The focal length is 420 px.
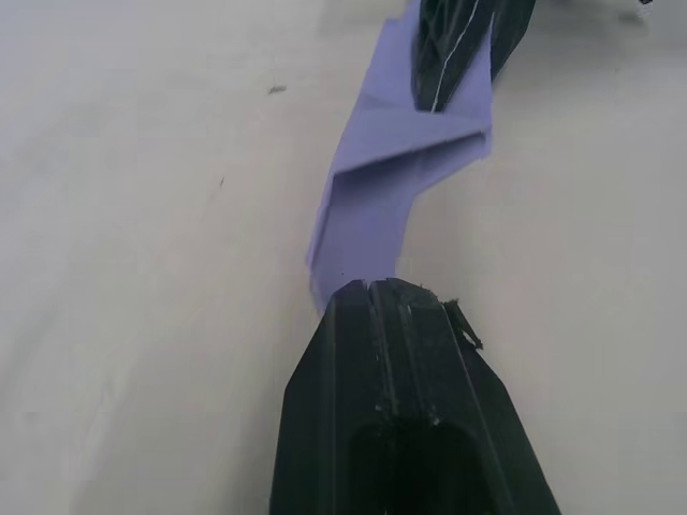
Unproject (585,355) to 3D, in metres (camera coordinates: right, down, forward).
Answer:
(0.054, 0.022, 0.094)

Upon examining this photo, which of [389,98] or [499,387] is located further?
[389,98]

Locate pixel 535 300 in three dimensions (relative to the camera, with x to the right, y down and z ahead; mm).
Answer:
(47, 11, 103)

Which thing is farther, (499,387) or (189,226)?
(189,226)

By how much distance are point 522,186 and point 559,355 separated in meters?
0.051

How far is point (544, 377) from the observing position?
0.092 meters

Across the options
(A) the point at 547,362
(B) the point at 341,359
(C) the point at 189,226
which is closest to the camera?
(B) the point at 341,359

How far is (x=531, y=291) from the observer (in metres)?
0.104

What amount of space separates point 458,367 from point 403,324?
1.1 cm

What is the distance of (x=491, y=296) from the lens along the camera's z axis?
0.105 meters

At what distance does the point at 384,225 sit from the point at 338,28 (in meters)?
0.112

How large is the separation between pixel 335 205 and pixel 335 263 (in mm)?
19

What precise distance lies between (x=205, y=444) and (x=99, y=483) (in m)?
0.024

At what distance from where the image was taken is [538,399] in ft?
0.293

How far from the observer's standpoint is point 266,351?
0.102m

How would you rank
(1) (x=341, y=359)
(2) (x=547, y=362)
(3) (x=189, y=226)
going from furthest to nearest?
(3) (x=189, y=226), (2) (x=547, y=362), (1) (x=341, y=359)

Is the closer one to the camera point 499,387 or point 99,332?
point 499,387

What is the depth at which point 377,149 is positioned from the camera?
128mm

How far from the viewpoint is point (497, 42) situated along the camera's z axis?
12.8 centimetres

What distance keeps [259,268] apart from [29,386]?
6.5cm

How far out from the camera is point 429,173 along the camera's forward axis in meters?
0.125

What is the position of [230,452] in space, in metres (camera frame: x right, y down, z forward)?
(-0.025, 0.042, 0.091)

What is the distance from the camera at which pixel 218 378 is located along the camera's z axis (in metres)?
0.100
